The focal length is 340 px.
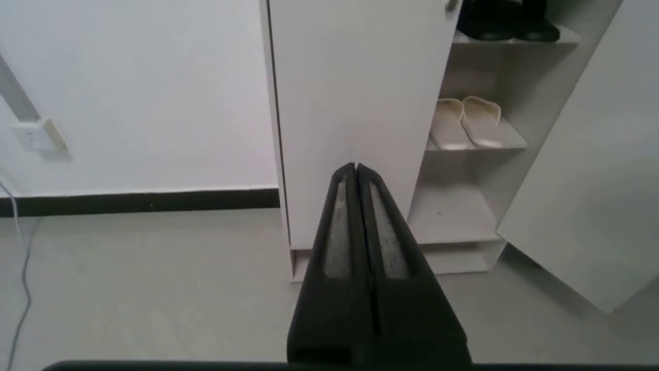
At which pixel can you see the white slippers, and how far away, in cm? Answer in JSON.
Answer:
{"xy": [479, 122], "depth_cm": 64.5}

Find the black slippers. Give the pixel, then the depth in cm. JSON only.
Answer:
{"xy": [494, 19], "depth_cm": 49.7}

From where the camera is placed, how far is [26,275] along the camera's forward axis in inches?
30.31

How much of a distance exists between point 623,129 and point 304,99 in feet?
1.45

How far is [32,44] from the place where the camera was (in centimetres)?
61.5

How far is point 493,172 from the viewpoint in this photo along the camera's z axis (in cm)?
73.6

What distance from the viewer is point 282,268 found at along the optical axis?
791 mm

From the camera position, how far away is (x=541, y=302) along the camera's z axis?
0.76m

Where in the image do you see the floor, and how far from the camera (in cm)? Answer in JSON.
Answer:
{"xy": [154, 278], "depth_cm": 76.5}

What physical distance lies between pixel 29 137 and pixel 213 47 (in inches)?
17.79

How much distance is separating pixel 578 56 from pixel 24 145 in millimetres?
1066

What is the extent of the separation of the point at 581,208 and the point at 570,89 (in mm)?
193

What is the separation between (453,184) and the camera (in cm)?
81.3

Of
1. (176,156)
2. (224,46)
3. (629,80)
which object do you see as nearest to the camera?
(629,80)

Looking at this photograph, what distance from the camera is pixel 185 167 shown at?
817 mm

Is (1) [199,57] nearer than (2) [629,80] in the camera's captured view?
No

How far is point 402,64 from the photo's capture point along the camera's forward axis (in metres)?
0.43

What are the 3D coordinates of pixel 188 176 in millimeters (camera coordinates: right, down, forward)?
(-347, -31, 836)

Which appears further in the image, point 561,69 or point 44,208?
point 44,208

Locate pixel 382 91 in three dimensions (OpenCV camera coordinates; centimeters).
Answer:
(7.3, -13.2, 45.5)
